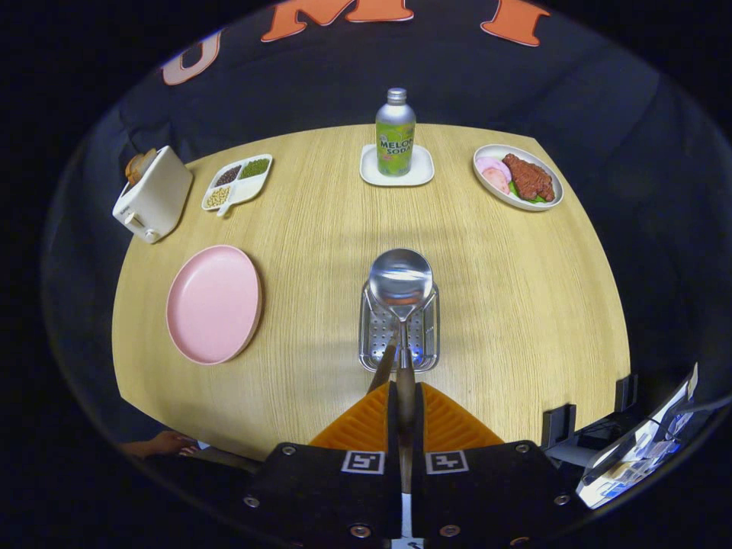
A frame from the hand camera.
Straight-line distance, the green bottle at (395, 137) to the point at (249, 275)? Give it in cm.

32.4 cm

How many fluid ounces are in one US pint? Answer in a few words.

16 US fluid ounces

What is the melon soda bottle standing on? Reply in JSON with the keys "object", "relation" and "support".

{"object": "melon soda bottle", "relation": "on", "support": "white dish"}

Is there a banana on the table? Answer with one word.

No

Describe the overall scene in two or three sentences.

A gripper holds a utensil with a shiny metal head over a light wood-grain table. Around the table are various dishes, a bottle, some food and a white toaster with bread in it. Dark cloth hangs behind the table, with large orange letters on it.

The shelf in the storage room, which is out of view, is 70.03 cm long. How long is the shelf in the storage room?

70.03 cm

Camera-to-pale wood-grain table at (522, 290) range? Give it in cm.

30.9 cm

Estimate the camera's range to the green bottle at (395, 137). Give it in cm.

32.8 cm

distance camera the pink plate at (214, 303)
Give it in cm.

35.2 cm

